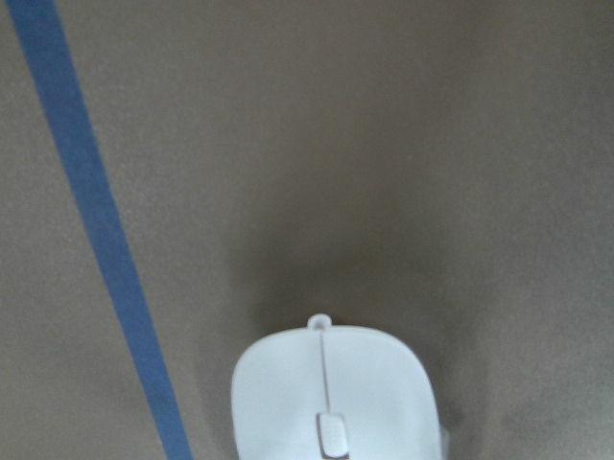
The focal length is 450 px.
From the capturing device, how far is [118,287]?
0.132 metres

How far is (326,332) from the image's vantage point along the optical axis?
12.2cm

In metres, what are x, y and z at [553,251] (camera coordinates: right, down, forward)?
(0.064, 0.005, 0.115)

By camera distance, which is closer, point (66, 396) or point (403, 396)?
point (403, 396)

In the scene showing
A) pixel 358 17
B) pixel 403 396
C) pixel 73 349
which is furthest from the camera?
pixel 73 349

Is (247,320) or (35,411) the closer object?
(247,320)

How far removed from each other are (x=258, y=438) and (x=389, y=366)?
48 millimetres

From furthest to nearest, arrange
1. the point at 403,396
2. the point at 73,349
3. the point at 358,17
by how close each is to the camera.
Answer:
1. the point at 73,349
2. the point at 403,396
3. the point at 358,17

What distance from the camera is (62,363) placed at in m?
0.151

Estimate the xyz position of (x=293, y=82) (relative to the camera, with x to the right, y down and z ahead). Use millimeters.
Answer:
(-3, -33, 98)

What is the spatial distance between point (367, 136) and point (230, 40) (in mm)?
36

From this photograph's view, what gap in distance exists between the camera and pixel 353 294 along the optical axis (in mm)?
127

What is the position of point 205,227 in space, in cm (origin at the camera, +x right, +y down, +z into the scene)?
(-2.7, -0.1, 11.9)

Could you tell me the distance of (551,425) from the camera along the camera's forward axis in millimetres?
150

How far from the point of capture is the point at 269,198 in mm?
113

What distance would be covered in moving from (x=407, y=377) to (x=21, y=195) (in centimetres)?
11.5

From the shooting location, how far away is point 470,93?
96mm

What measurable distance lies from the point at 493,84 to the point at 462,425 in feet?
0.378

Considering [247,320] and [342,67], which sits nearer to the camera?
[342,67]

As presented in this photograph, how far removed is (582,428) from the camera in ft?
0.493

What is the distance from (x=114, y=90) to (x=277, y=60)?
38mm

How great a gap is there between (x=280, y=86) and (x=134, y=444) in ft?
0.489

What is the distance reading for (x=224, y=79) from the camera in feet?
0.322
